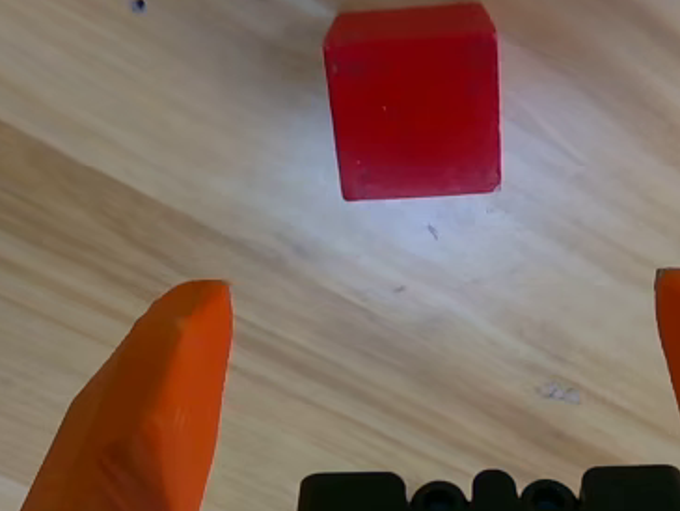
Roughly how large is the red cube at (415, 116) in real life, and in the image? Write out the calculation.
Physical size ≈ 4.9 cm
Edges: (407, 10), (422, 196)
Size in the image = √((422 - 407)² + (196 - 10)²) = 187 px
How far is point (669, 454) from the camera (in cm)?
27.6
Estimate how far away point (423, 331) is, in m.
0.251
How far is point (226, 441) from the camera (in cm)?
27.4
